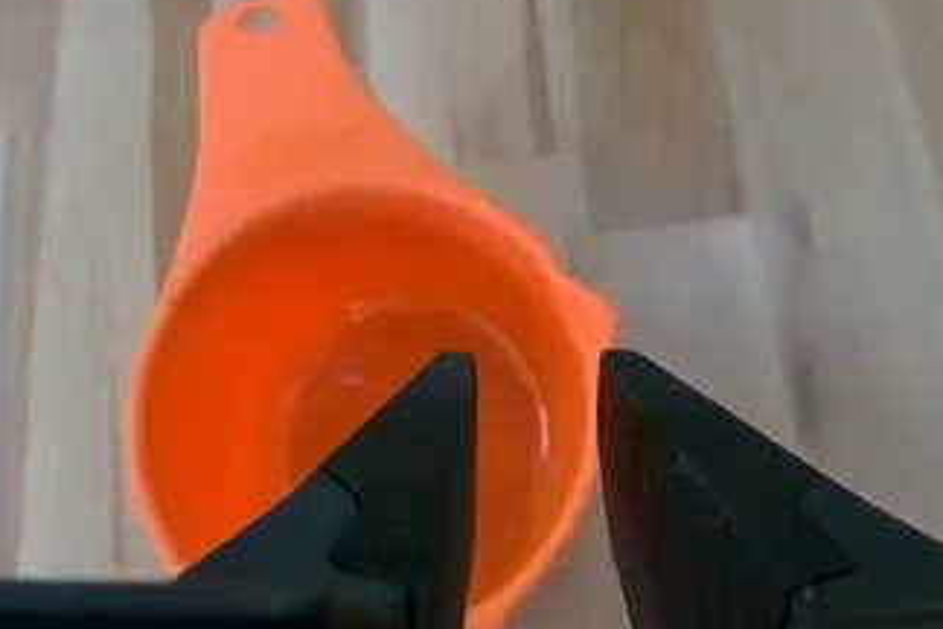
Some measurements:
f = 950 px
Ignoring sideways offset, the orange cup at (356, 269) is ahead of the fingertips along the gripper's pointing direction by 89mm.
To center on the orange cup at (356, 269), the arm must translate left.
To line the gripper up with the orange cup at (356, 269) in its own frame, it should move 33mm left and 21mm down.
